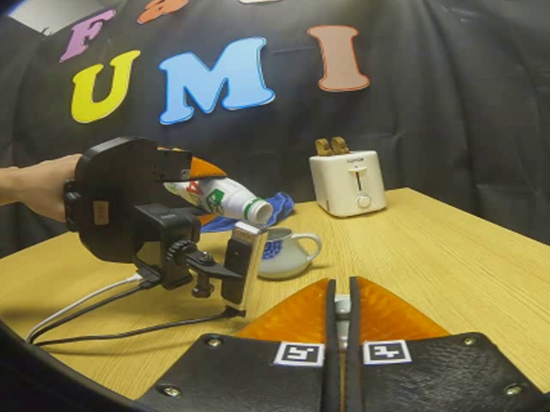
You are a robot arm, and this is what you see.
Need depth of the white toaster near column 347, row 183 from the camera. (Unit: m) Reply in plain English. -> The white toaster near column 347, row 183 has a depth from the camera of 0.544m.
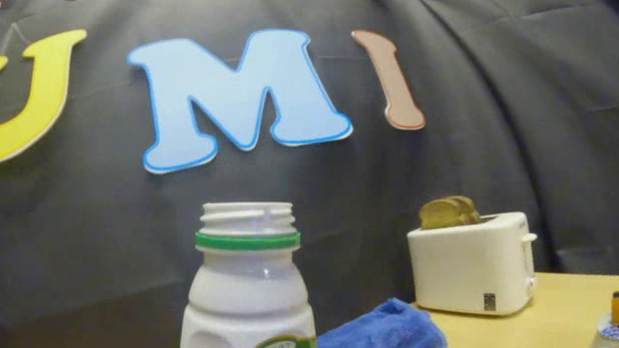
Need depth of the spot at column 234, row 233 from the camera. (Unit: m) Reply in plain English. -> The spot at column 234, row 233 has a depth from the camera of 0.093m.
